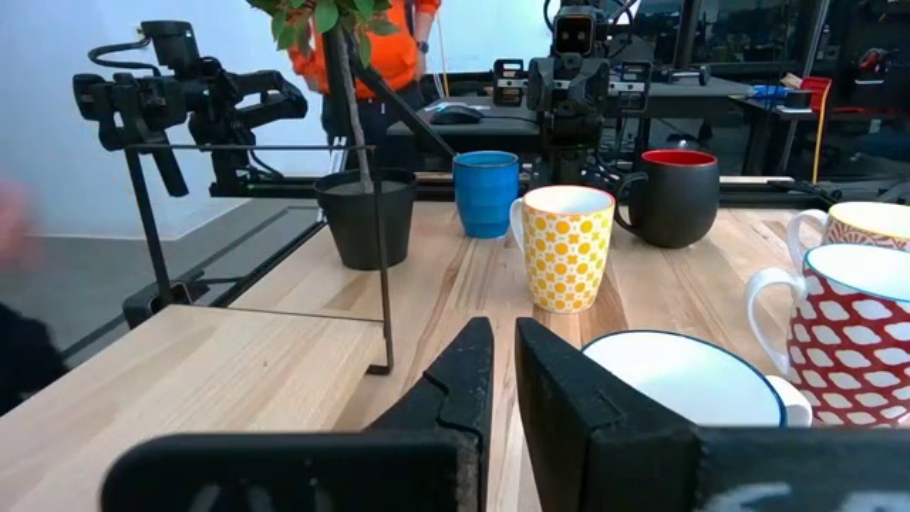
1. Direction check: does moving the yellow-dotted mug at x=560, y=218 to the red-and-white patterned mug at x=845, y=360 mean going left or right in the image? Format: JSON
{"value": "right"}
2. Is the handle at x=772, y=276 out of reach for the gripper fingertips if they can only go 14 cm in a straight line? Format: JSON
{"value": true}
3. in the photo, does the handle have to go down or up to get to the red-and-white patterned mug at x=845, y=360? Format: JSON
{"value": "down"}
